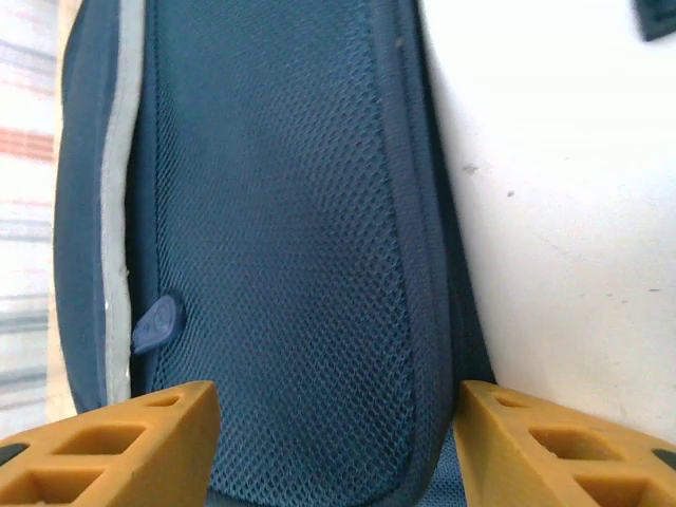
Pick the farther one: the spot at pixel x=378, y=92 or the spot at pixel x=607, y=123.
the spot at pixel x=378, y=92
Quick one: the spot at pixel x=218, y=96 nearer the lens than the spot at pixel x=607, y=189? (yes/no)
no
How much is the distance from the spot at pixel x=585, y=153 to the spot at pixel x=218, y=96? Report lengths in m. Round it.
0.10 metres
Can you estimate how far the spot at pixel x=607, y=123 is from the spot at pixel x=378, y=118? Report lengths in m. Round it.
0.04 metres
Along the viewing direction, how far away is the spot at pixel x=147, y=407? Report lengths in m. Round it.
0.08 metres
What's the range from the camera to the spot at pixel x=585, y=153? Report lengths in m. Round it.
0.07 metres
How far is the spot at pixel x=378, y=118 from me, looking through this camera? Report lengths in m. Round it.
0.09 metres
